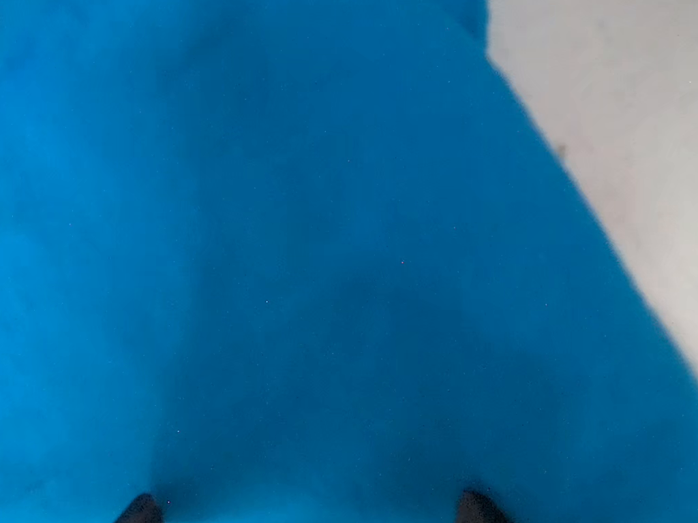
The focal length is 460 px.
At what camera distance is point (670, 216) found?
0.294ft

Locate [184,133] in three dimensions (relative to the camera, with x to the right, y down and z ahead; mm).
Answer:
(-32, -23, 86)

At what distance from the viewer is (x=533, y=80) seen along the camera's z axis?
90 mm

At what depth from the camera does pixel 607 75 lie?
8.8 cm

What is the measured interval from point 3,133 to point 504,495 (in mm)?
119

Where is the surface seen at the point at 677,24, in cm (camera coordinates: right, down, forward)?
(5.7, -3.9, 8.6)

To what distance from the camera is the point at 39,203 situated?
3.42 inches

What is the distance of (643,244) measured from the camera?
0.297ft

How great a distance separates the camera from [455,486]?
3.75 inches

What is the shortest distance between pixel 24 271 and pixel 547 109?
108mm

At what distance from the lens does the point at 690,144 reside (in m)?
0.09

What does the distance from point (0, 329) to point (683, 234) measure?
0.444 feet

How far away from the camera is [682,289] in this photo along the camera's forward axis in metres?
0.09

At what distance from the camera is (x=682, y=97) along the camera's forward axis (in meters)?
0.09

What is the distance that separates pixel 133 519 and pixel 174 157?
0.209 feet

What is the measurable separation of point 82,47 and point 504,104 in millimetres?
80

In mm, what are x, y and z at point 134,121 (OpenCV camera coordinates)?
(-42, -25, 85)
